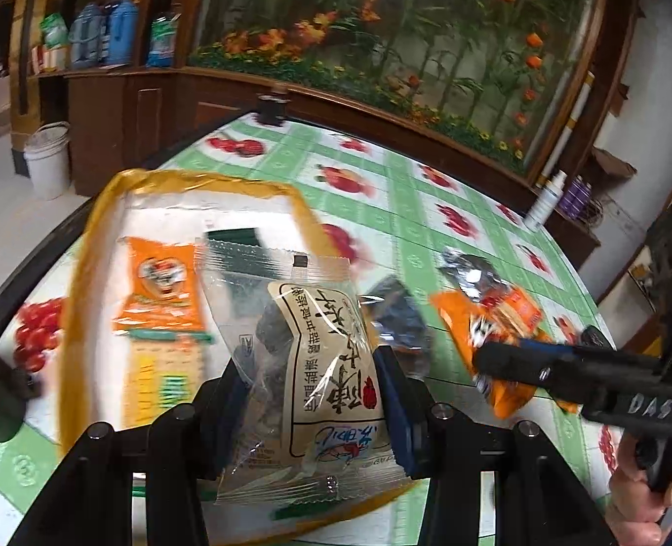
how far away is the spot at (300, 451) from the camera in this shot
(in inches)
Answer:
3.2
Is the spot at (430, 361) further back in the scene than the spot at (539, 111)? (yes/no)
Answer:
No
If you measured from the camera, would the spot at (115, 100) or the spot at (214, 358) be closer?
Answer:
spot at (214, 358)
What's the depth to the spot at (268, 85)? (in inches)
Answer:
42.2
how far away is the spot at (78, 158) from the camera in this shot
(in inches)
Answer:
42.9
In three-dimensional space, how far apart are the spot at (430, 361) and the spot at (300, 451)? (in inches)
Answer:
7.5
